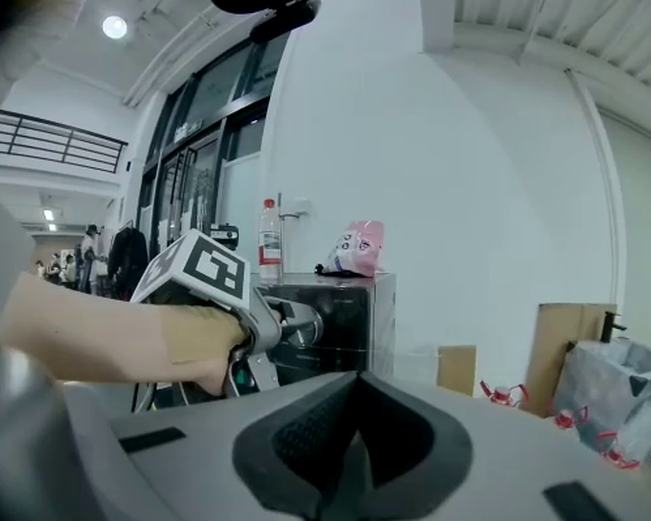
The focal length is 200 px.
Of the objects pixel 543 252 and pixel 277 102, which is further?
pixel 277 102

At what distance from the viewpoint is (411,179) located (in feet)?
3.10

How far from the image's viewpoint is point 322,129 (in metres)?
1.17

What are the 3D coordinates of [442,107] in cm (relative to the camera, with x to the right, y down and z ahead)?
(63.0, -90.7, 86.5)

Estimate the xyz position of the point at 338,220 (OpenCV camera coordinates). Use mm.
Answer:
(70, -229, 1107)

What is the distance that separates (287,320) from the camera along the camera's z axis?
0.671 ft

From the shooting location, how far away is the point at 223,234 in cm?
113.2

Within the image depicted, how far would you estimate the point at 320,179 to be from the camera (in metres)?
1.16

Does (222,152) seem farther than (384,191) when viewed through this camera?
Yes

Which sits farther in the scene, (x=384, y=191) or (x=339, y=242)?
(x=384, y=191)

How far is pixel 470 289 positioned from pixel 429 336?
0.32 metres

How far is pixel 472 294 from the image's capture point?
800 mm

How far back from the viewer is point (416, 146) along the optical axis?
3.054 feet

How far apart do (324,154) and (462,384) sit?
1517 mm

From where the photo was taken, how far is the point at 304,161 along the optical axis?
120.9 centimetres

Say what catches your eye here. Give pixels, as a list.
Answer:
- ceiling lamp [115, 28]

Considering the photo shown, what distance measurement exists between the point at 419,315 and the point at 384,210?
582 mm

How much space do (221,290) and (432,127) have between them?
126.0cm
